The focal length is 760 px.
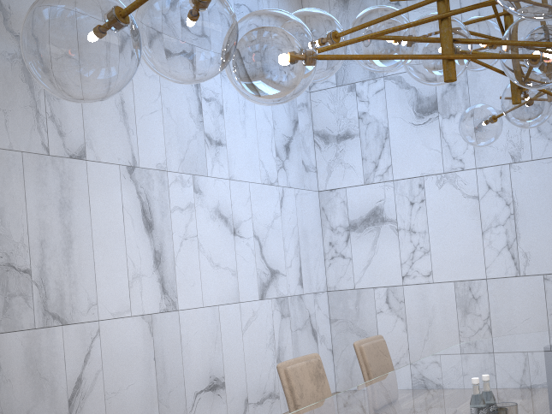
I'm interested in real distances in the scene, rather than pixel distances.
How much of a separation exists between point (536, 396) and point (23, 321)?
3533mm

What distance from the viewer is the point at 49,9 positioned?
70.6 inches

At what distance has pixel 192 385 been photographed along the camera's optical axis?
22.3ft

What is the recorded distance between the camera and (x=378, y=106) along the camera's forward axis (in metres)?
9.12

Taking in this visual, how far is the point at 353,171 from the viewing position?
9.25 m

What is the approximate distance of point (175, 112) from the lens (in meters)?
7.10

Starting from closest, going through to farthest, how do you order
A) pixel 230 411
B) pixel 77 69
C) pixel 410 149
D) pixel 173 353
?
pixel 77 69 < pixel 173 353 < pixel 230 411 < pixel 410 149

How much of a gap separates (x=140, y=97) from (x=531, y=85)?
175 inches

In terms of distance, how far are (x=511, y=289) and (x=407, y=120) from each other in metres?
2.30

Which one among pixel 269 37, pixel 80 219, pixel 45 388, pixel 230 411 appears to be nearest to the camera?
pixel 269 37

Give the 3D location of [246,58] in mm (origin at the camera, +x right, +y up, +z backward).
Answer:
(-84, 424, -2210)

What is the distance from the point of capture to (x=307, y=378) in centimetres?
419

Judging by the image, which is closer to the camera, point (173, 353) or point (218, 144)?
point (173, 353)

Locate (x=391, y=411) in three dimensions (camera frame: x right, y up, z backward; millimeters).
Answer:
(494, -877, -3187)

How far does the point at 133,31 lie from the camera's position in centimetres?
187

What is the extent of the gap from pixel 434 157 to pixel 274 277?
233cm

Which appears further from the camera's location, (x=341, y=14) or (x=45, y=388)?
(x=341, y=14)

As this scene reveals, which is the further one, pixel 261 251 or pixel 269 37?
pixel 261 251

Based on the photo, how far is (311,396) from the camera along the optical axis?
4.16 m

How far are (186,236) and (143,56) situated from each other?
499cm

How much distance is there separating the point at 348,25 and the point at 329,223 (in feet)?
7.98

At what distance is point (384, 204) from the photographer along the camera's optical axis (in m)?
9.02

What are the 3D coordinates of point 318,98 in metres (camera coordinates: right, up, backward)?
(0.54, 1.34, -9.53)
